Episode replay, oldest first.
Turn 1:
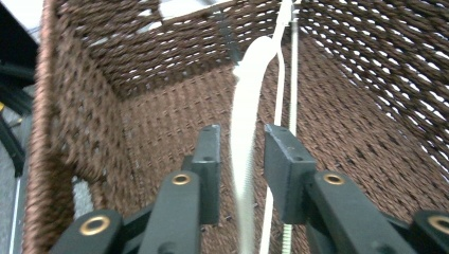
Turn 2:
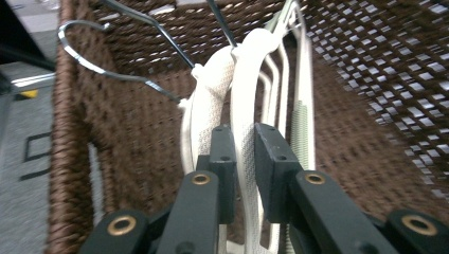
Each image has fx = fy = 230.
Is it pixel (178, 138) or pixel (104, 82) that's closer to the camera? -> pixel (104, 82)
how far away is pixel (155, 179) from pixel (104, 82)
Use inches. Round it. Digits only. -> 4
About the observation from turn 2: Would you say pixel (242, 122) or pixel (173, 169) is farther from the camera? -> pixel (173, 169)
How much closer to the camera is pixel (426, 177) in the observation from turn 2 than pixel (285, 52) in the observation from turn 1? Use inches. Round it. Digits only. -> 3
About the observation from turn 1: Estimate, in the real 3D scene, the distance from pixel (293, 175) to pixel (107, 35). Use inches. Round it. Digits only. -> 9
